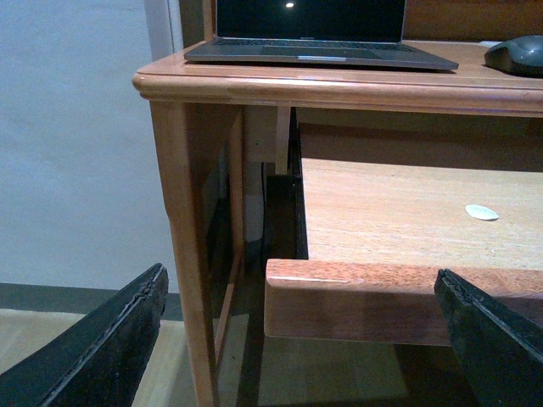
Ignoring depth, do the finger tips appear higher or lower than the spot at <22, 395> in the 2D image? In the 2D image, the finger tips appear higher than the spot at <22, 395>.
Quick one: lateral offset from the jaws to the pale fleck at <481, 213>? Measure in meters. Close to 0.168 m right.
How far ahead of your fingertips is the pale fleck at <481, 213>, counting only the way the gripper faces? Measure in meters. That'd be 0.164 m.
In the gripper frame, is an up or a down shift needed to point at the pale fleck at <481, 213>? The gripper should go down.
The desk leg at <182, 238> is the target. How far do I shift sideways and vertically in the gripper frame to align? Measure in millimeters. The gripper should go 120 mm left and 178 mm down.
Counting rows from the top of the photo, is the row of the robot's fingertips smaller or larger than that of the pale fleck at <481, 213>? The row number is larger for the robot's fingertips.
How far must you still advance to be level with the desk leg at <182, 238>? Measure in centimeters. Still 27.5 cm.
